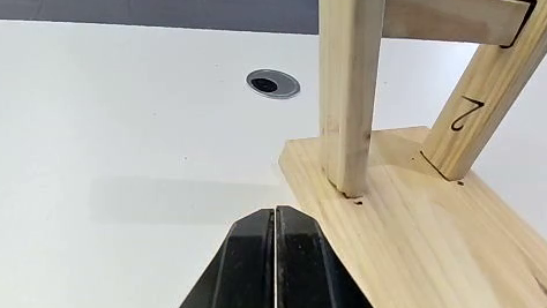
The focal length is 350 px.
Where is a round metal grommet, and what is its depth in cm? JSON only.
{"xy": [275, 84], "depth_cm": 37.5}
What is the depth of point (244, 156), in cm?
29.2
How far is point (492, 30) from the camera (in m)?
0.217
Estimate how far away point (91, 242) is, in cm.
21.6
